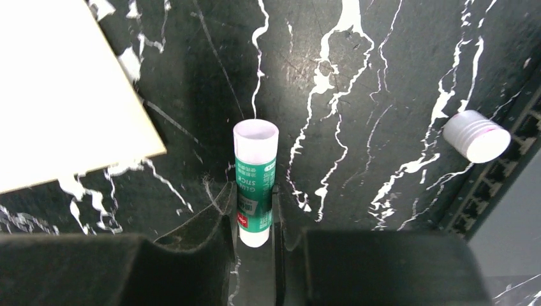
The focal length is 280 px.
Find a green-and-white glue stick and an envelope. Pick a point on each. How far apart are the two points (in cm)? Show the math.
Green-and-white glue stick: at (256, 181), depth ≈ 12.6 cm
Envelope: at (57, 96), depth ≈ 11.9 cm
Gap across the image ≈ 9.4 cm
Depth gap = 12.6 - 11.9 = 0.7 cm
Distance = sqrt(gap across the image^2 + depth gap^2) = sqrt(9.4^2 + 0.7^2) = 9.4 cm
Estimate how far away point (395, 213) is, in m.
0.19
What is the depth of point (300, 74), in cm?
12.6
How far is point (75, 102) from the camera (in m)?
0.12
